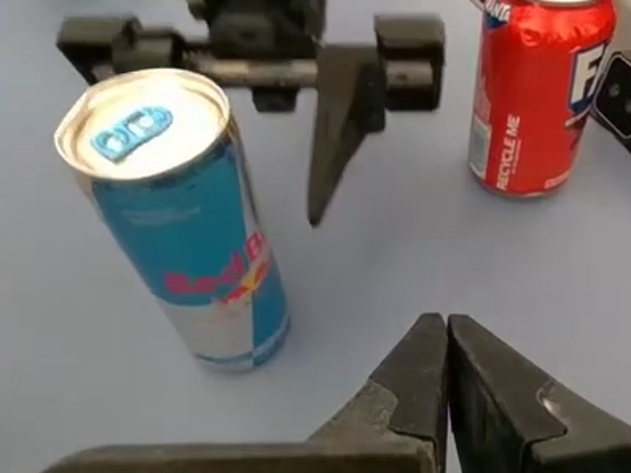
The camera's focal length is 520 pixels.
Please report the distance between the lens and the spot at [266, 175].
It's about 0.345 metres away.
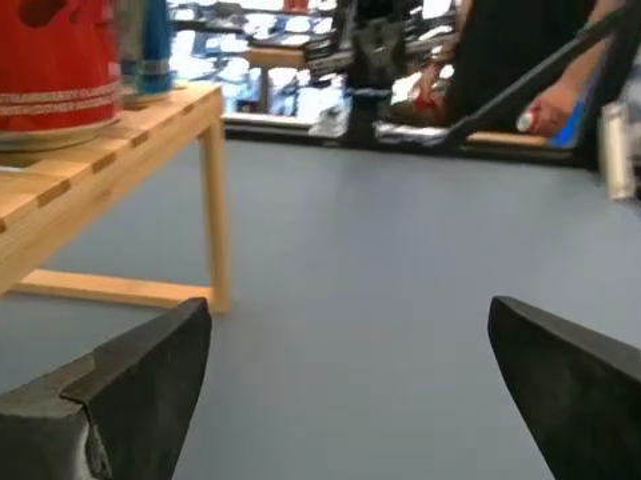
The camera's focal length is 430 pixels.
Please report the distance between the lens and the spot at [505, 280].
It's about 0.402 metres away.
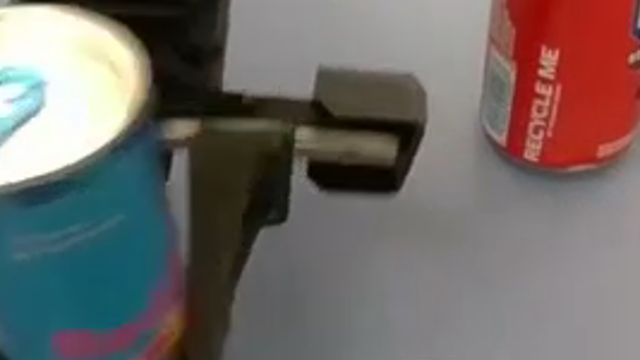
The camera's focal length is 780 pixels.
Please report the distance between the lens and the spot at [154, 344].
It's about 0.198 metres away.
